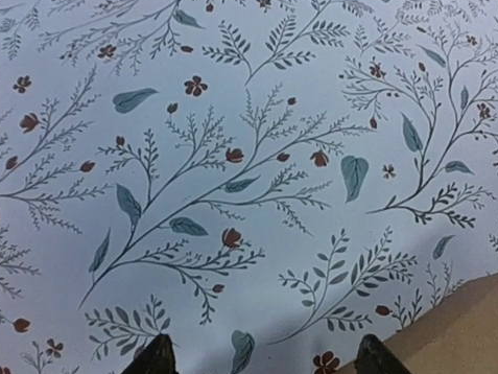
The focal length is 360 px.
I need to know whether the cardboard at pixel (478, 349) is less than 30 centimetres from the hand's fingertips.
Yes.
